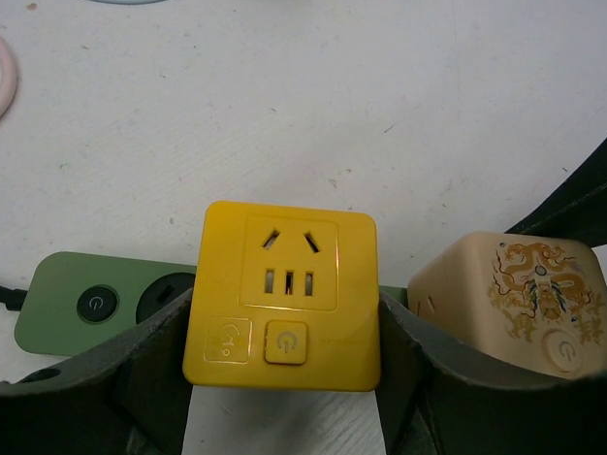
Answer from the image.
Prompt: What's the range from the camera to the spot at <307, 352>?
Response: Around 4.3 in

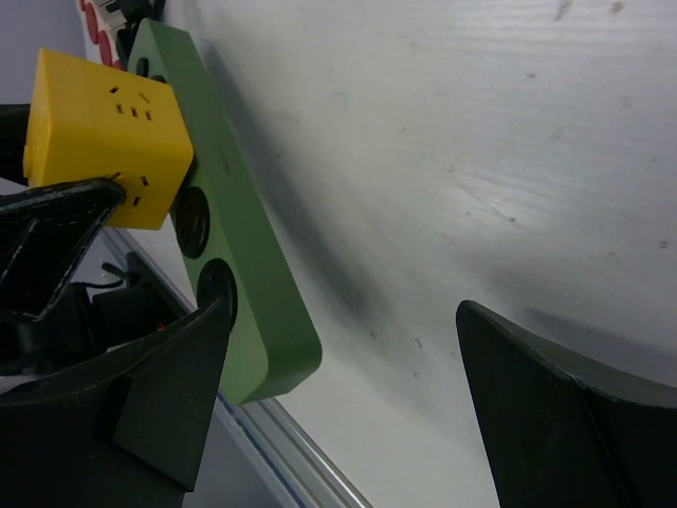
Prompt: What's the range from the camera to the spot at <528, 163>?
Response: Around 5.6 in

